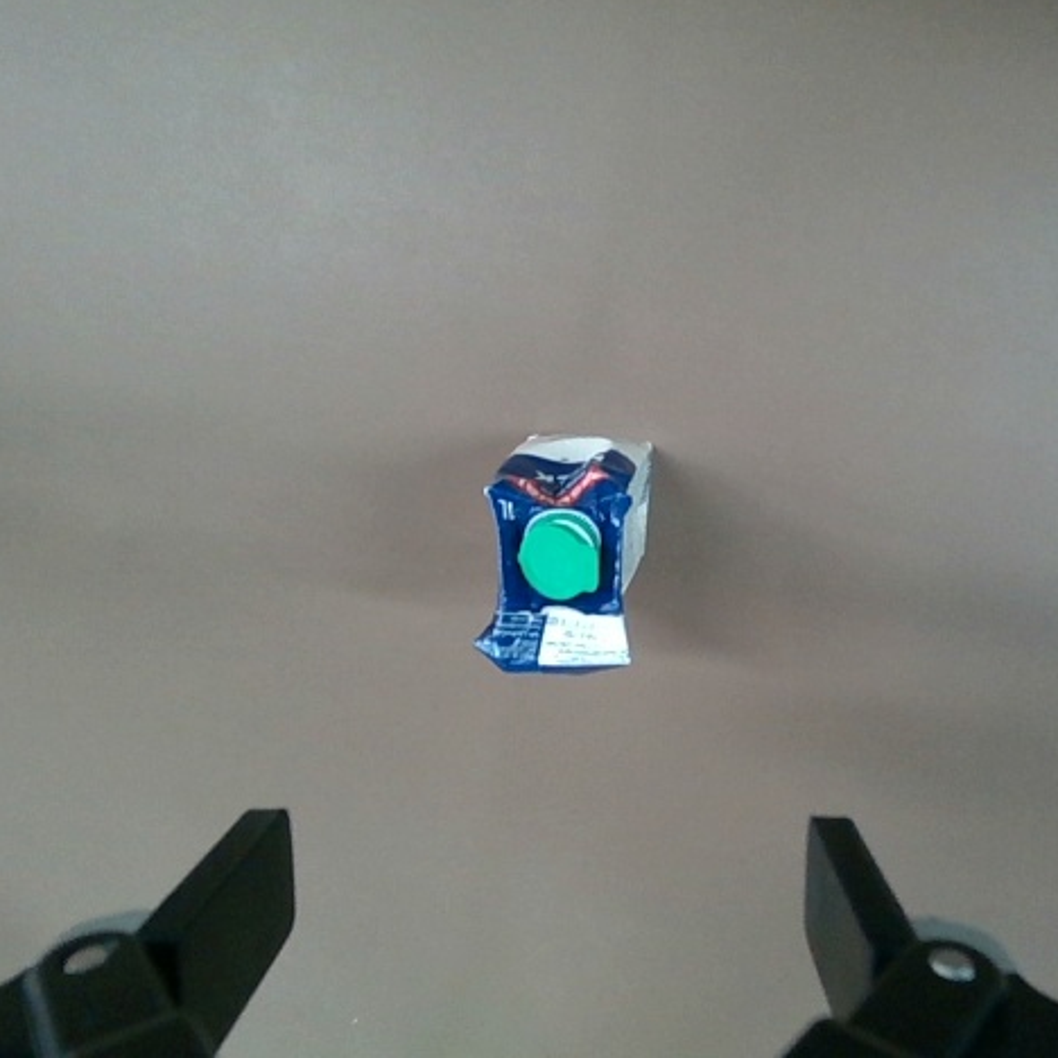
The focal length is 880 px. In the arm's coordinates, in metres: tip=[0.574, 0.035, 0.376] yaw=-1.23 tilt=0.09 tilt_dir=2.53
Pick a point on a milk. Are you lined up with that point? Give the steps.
Milk: at (561, 559)
Going straight down, the gripper lands at: (616, 601)
Offset right in the picture ~ -0.021 m
Offset up in the picture ~ 0.017 m
Picture right, in the arm's axes = (cos(yaw), sin(yaw)) = (cos(-1.23), sin(-1.23)) = (0.334, -0.942)
Picture up, in the arm's axes = (-sin(yaw), cos(yaw)) = (0.942, 0.334)
Move = offset right * picture right + offset up * picture up = -0.021 * (0.334, -0.942) + 0.017 * (0.942, 0.334) = (0.009, 0.025) m
New position = tip + move = (0.574, 0.035) + (0.009, 0.025) = (0.583, 0.060) m
Distance to move = sqrt(0.009**2 + 0.025**2) = 0.027 m
Lined up (within 0.02 m)? 0.027 >= 0.02, so no
